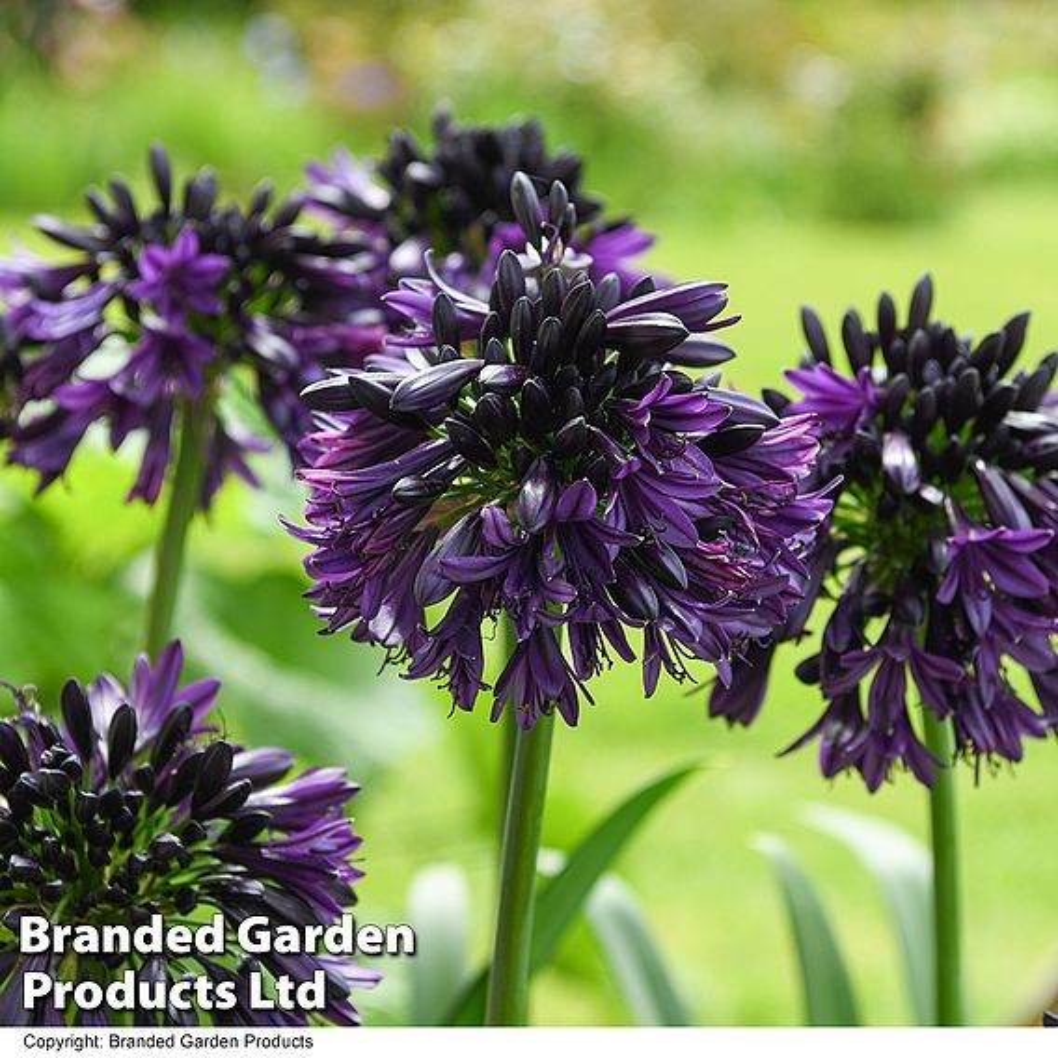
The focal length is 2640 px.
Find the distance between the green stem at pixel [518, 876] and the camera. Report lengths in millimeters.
812 millimeters
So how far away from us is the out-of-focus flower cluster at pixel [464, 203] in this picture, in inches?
41.1 inches
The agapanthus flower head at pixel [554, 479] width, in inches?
6.1 inches
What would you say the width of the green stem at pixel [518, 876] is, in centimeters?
1.0 centimeters
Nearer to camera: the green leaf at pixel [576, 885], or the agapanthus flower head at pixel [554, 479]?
The agapanthus flower head
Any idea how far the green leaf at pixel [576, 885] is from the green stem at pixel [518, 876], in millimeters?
133 millimeters
